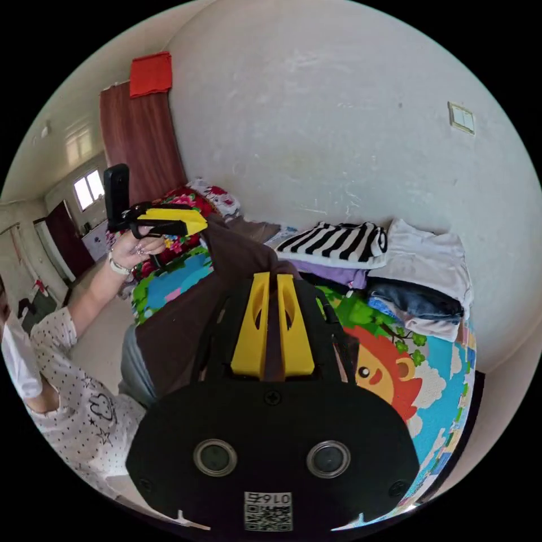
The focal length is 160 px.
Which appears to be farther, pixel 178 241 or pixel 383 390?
pixel 178 241

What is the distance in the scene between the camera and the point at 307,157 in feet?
2.019

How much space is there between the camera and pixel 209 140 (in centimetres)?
88.3

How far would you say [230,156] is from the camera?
876mm

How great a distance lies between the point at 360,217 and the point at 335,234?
0.158 m

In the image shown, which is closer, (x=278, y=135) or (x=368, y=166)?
(x=368, y=166)

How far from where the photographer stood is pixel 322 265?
1.792 ft

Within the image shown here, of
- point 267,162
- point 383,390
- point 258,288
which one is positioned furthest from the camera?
point 267,162

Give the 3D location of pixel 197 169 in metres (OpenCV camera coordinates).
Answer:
(-0.692, -0.972, 1.178)

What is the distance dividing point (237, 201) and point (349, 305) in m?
1.023

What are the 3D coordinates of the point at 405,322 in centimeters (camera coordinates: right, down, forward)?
(38.4, 13.5, 34.7)

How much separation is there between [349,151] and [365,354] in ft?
2.392

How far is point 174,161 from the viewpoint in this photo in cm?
115.4

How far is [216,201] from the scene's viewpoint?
0.999 meters

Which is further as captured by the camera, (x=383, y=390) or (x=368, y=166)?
(x=368, y=166)

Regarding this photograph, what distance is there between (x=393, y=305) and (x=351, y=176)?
0.535m

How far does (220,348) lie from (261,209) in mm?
1067

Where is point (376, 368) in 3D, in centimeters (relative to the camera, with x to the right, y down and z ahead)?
(27.1, 24.3, 31.4)

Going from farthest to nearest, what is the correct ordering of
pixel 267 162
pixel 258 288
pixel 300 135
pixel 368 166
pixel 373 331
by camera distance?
1. pixel 267 162
2. pixel 300 135
3. pixel 368 166
4. pixel 373 331
5. pixel 258 288

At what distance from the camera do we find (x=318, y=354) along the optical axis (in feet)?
0.207

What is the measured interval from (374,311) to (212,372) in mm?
551

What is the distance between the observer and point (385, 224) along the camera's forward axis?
1.869 feet

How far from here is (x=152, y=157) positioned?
971 mm
